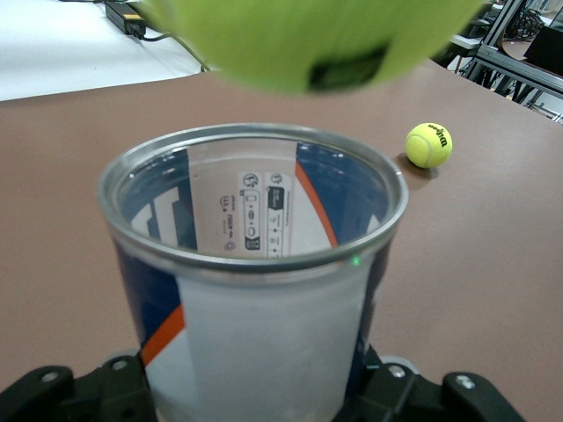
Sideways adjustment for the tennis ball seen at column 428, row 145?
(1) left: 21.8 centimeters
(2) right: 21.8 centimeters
2
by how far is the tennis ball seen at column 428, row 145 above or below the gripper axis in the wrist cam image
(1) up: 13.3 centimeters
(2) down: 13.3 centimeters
1
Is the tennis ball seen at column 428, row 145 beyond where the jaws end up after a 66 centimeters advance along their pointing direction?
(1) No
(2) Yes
1
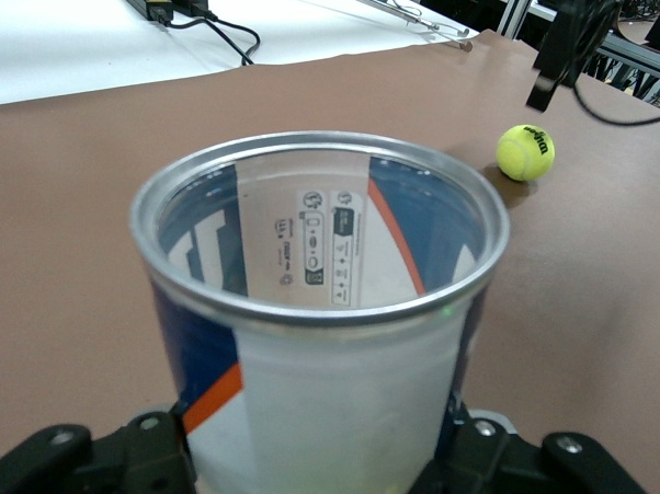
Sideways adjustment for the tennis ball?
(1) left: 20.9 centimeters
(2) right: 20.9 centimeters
2
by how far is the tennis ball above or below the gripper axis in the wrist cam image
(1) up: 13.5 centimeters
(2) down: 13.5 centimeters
1
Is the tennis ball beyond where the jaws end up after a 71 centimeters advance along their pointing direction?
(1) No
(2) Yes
1
